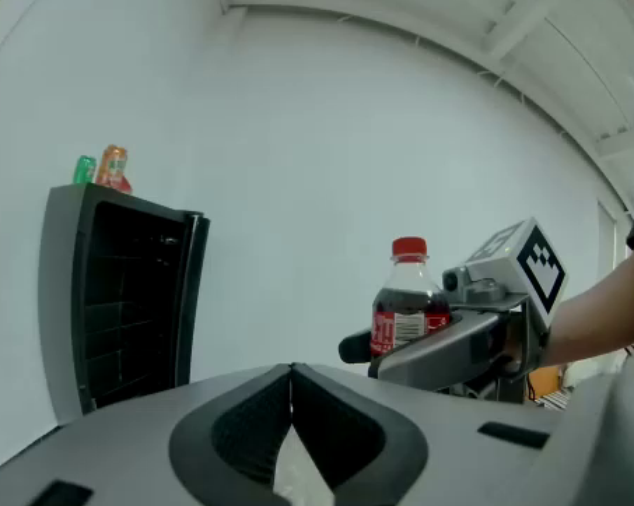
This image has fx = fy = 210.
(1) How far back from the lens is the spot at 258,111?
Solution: 38 inches.
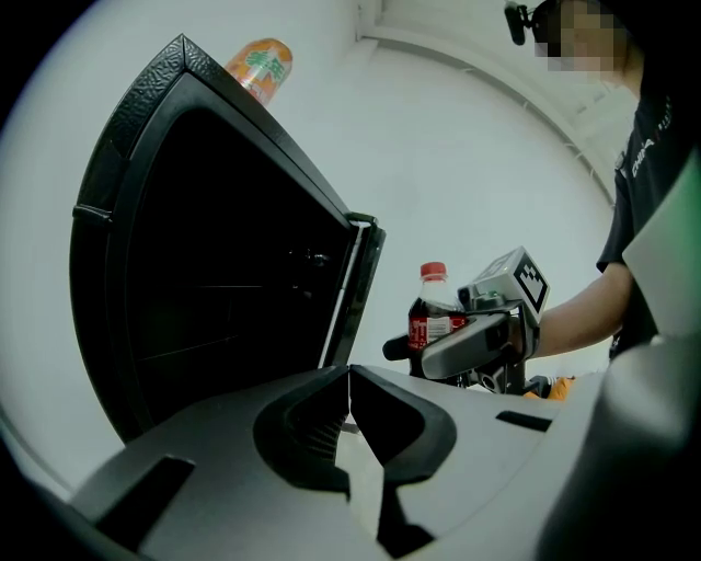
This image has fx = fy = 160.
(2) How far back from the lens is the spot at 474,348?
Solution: 4 inches.
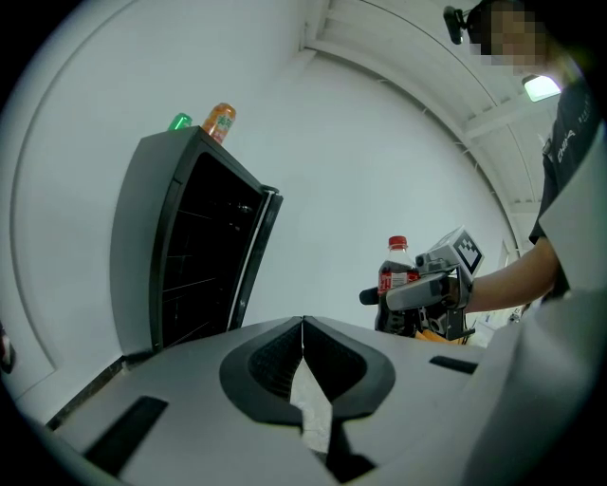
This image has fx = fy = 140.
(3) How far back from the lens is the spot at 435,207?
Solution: 34 inches.
